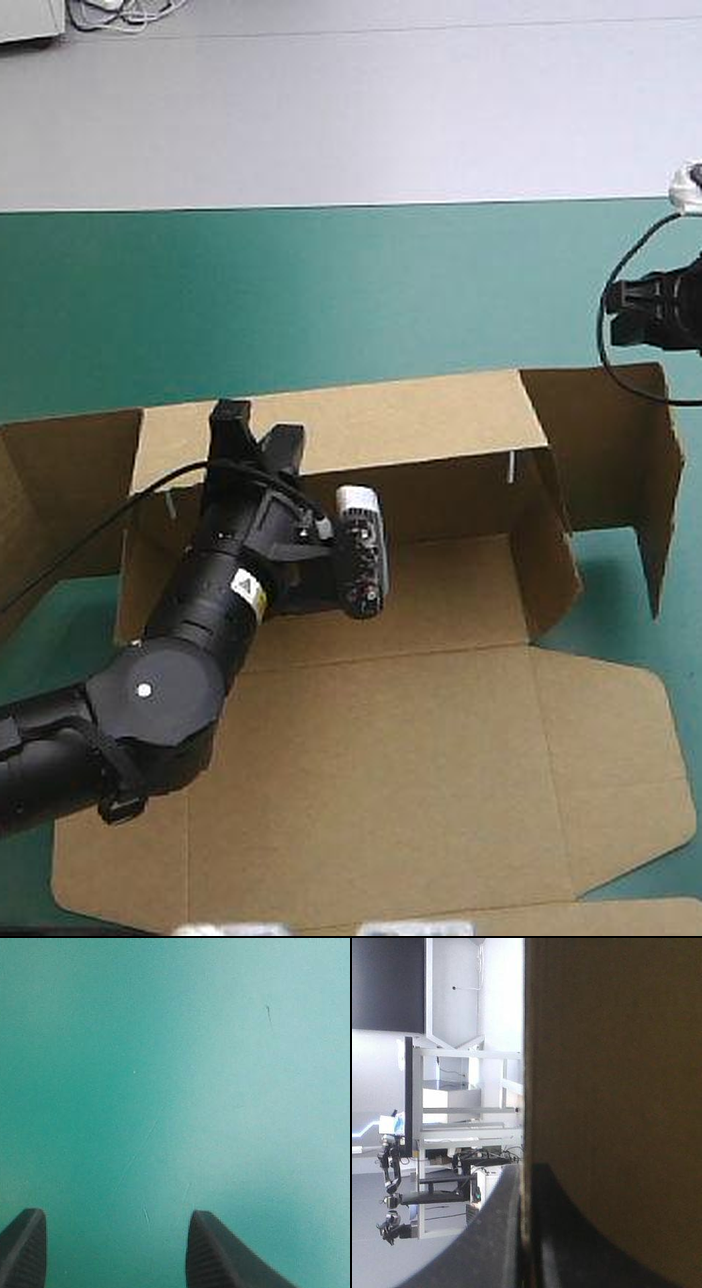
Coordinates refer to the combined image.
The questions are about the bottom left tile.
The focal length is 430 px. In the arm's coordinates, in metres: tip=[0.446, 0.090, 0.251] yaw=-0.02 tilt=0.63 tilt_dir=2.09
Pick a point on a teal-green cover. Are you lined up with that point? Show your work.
Teal-green cover: pixel (96, 1069)
Spot straight below the gripper: (202, 1220)
Offset right in the picture ≈ -0.075 m
Offset up in the picture ≈ 0.107 m
Picture right, in the arm's axes = (cos(yaw), sin(yaw)) = (cos(-0.02), sin(-0.02)) = (1.000, -0.020)
Picture up, in the arm's axes = (-sin(yaw), cos(yaw)) = (0.020, 1.000)
Move = offset right * picture right + offset up * picture up = -0.075 * (1.000, -0.020) + 0.107 * (0.020, 1.000) = (-0.073, 0.108) m
Target = tip + move = (0.446, 0.090) + (-0.073, 0.108) = (0.373, 0.198) m
Length of the move = sqrt((-0.073)^2 + 0.108^2) = 0.130 m
Lined up (within 0.02 m)? 0.130 >= 0.02, so no
